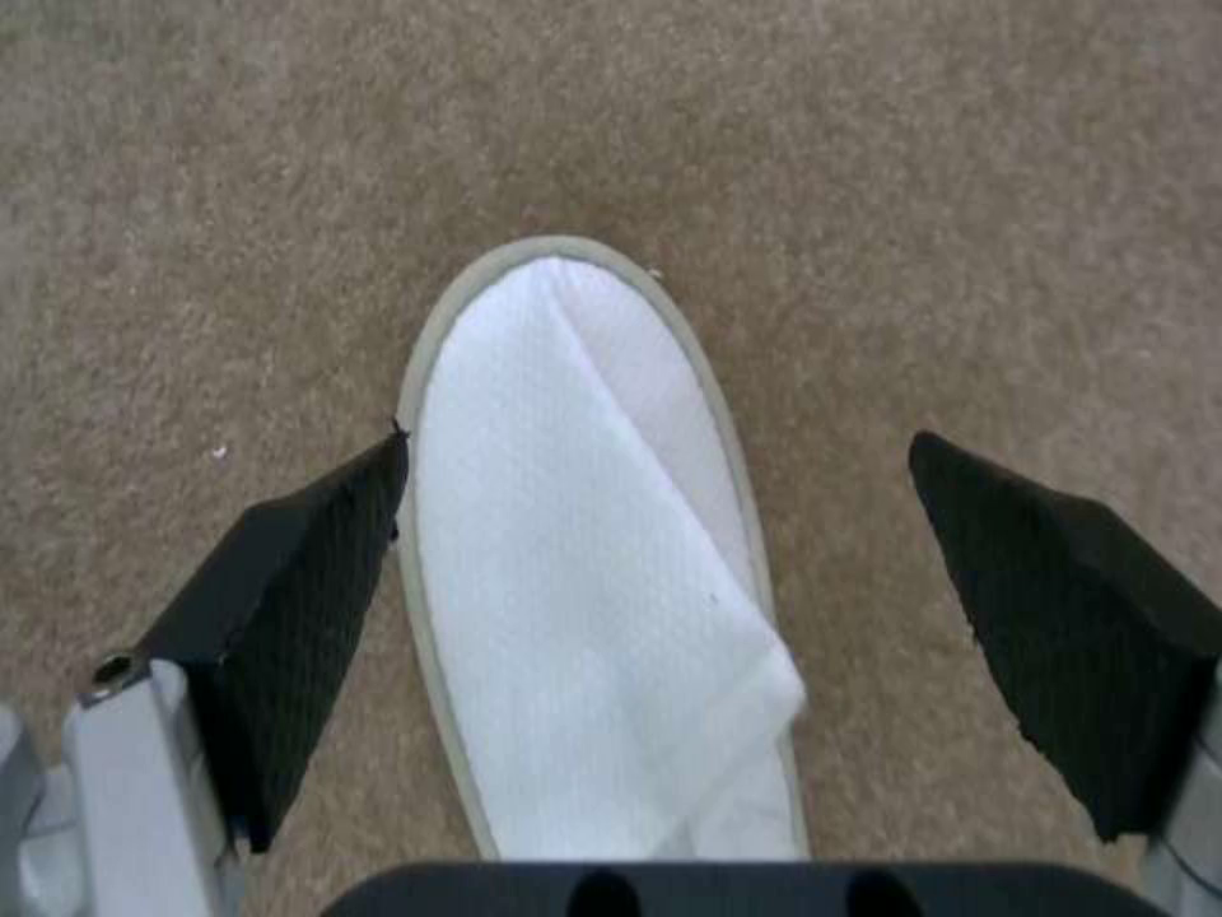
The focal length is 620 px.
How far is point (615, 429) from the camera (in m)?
0.215
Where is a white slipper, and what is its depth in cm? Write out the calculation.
Position in the image: (574, 443)
Endpoints: (410, 613), (758, 524)
Span in pixels = √((758 - 410)² + (613 - 524)²) = 359 px
Actual span ≈ 12.2 cm
Distance from the camera = focal length × actual span / span in pixels = 620 × 12.2 / 359 = 21.1 cm
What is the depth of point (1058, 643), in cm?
8.7
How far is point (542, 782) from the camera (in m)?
0.195
